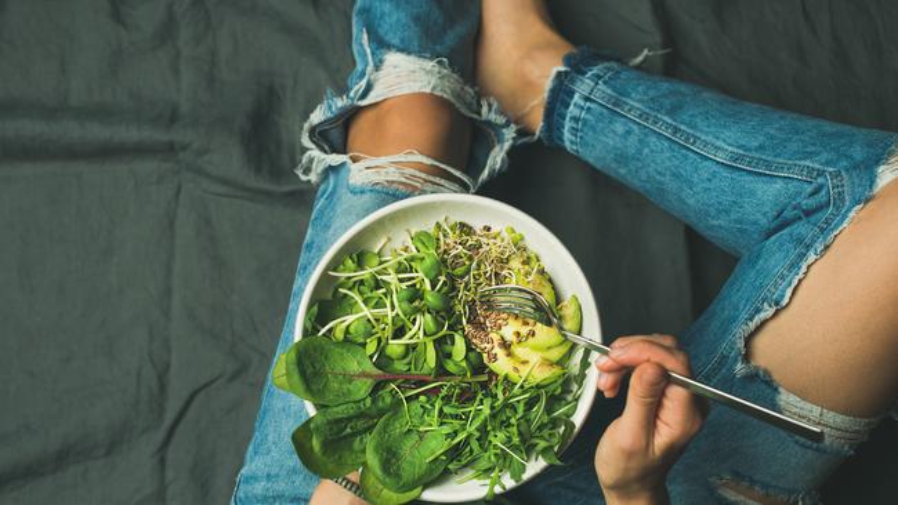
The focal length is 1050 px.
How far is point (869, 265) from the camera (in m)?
0.571
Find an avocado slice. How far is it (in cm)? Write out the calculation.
Pixel: (520, 363)
Edge pixels: (486, 351), (557, 377)
Apparent span = sqrt((557 - 486)^2 + (377 - 351)^2) = 76 px
Actual span ≈ 4.1 cm
Distance = focal length * actual span / apparent span = 1050 * 4.1 / 76 = 56.6 cm
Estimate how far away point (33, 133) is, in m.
0.777
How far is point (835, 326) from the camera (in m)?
0.582
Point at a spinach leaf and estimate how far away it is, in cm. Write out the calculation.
Pixel: (339, 373)
Edge pixels: (275, 367), (482, 381)
Apparent span = sqrt((482 - 275)^2 + (381 - 367)^2) = 207 px
Actual span ≈ 11.1 cm
Distance = focal length * actual span / apparent span = 1050 * 11.1 / 207 = 56.3 cm
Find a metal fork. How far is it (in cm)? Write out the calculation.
Pixel: (550, 318)
Edge pixels: (484, 290), (821, 439)
Apparent span = sqrt((821 - 484)^2 + (439 - 290)^2) = 368 px
Actual span ≈ 20.3 cm
Distance = focal length * actual span / apparent span = 1050 * 20.3 / 368 = 57.9 cm
